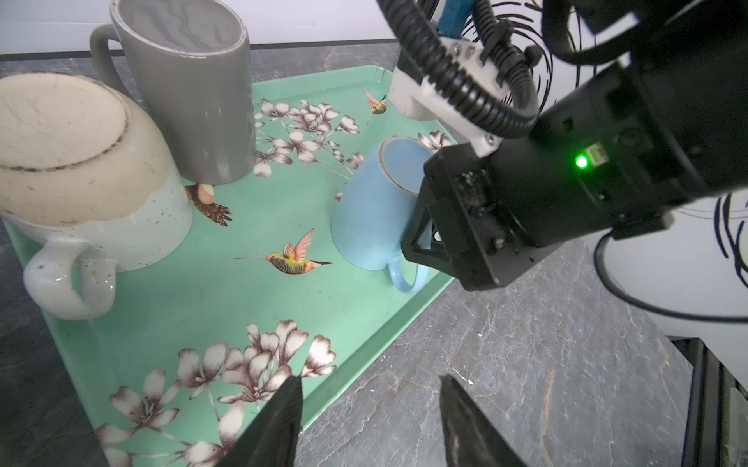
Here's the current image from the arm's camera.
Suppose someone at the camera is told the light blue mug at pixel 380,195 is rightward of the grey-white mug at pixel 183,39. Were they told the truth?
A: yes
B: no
A
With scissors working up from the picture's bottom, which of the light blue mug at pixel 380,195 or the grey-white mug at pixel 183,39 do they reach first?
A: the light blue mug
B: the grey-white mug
A
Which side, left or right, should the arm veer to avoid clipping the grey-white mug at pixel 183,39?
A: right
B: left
A
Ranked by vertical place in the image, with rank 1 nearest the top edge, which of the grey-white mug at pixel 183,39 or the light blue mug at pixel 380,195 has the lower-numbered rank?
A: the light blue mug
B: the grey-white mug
B
